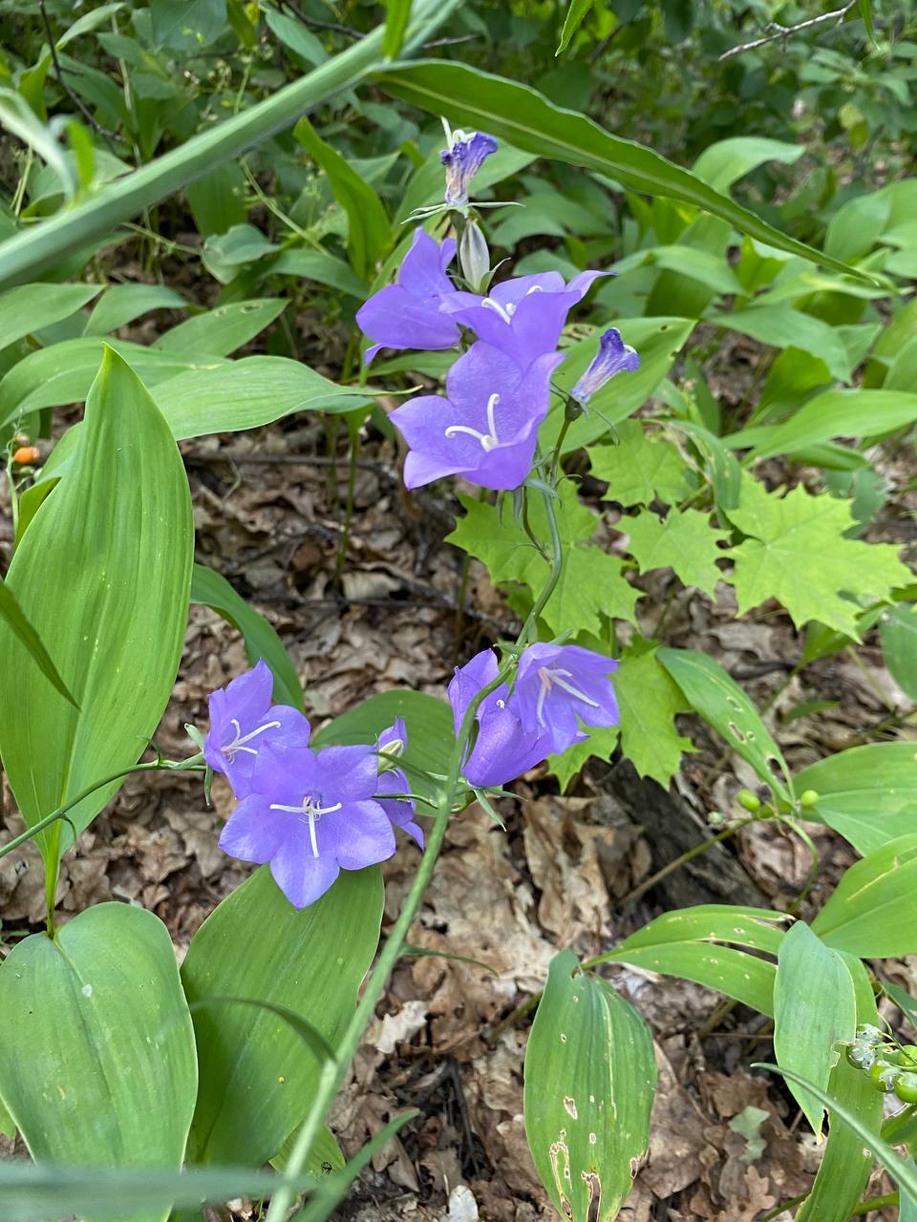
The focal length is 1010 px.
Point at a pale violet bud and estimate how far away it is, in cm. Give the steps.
Pixel: (606, 366)
Opposite edges: (576, 400), (624, 343)
Size in pixels = √((624 - 576)² + (400 - 343)²) = 75 px
Actual size ≈ 1.9 cm
Depth = focal length × actual size / size in pixels = 1010 × 1.9 / 75 = 25.6 cm
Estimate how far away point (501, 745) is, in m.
0.23
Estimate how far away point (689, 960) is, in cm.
29.4
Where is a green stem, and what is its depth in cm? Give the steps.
Pixel: (349, 505)
Opposite edges: (339, 587), (356, 429)
Size in pixels = √((356 - 339)² + (587 - 429)²) = 159 px
Actual size ≈ 6.9 cm
Depth = focal length × actual size / size in pixels = 1010 × 6.9 / 159 = 43.8 cm
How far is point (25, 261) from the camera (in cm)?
15.9
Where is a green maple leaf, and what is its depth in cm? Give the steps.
Pixel: (531, 568)
Opposite edges: (462, 502), (633, 618)
Size in pixels = √((633 - 462)² + (618 - 502)²) = 207 px
Actual size ≈ 7.1 cm
Depth = focal length × actual size / size in pixels = 1010 × 7.1 / 207 = 34.6 cm
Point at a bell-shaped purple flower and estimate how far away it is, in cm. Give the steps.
Pixel: (310, 817)
Opposite edges: (232, 854), (376, 785)
Size in pixels = √((376 - 232)² + (854 - 785)²) = 160 px
Actual size ≈ 3.8 cm
Depth = focal length × actual size / size in pixels = 1010 × 3.8 / 160 = 24.0 cm
